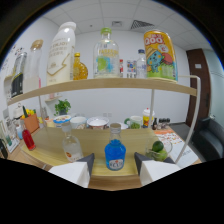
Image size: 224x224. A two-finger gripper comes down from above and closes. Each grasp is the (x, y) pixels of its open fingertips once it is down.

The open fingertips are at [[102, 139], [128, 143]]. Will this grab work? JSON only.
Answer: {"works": true}

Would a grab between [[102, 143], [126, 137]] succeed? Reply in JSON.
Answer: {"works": true}

